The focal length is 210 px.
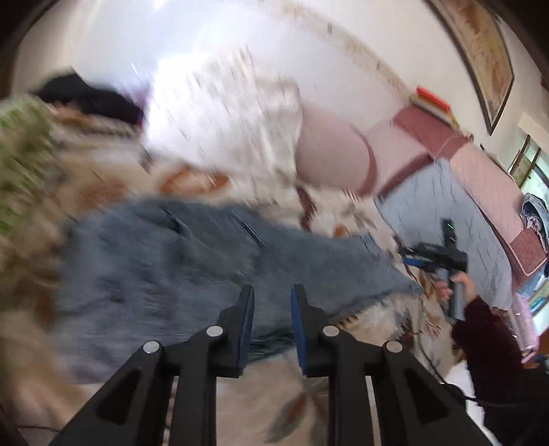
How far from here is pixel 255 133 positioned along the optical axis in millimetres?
397

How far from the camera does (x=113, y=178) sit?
269 mm

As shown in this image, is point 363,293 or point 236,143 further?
point 236,143

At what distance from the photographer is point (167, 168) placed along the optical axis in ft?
1.168

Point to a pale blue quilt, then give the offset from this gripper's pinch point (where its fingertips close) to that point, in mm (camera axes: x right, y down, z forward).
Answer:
[422,200], offset (562, -166, 500)

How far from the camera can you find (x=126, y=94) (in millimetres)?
315

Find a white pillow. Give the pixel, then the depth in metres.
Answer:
(219, 113), 0.355 metres

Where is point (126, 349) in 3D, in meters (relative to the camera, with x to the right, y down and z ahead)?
(-0.117, 0.092, 0.123)

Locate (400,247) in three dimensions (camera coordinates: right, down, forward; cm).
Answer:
(42.6, 3.8, 60.3)

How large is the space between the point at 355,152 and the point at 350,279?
19.22 inches

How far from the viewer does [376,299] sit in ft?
1.176

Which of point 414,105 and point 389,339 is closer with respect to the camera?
point 389,339

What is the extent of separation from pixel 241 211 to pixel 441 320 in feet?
2.095

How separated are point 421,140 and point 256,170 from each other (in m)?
0.804

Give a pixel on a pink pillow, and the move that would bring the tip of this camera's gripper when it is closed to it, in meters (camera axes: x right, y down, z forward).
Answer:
(329, 151), offset (0.179, -0.295, 0.463)

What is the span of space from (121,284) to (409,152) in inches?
40.01

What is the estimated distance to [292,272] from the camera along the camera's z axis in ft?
0.993

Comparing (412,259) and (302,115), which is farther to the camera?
(302,115)

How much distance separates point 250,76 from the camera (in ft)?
1.290

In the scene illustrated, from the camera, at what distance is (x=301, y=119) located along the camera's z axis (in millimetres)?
503
